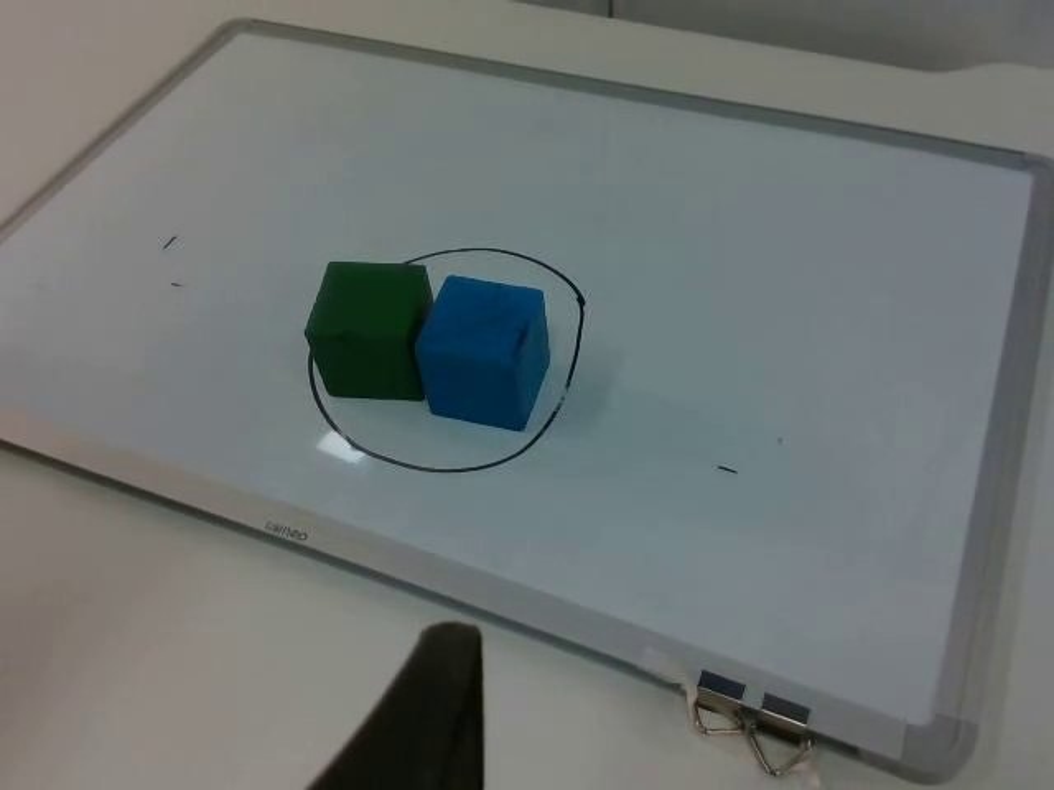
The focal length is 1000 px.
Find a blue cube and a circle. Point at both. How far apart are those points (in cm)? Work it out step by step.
Blue cube: at (485, 349), depth ≈ 45.4 cm
Circle: at (430, 464), depth ≈ 48.3 cm
Gap across the image ≈ 6.0 cm
Depth gap = 48.3 - 45.4 = 2.9 cm
Straight-line distance = √(gap across the image² + depth gap²) = √(6.0² + 2.9²) = 6.7 cm
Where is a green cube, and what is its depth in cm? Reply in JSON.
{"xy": [371, 326], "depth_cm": 47.2}
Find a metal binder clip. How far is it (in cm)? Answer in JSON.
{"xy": [751, 728], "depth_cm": 39.3}
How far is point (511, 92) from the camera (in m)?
0.678
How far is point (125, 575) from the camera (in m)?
0.460
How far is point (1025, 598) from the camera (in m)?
0.423
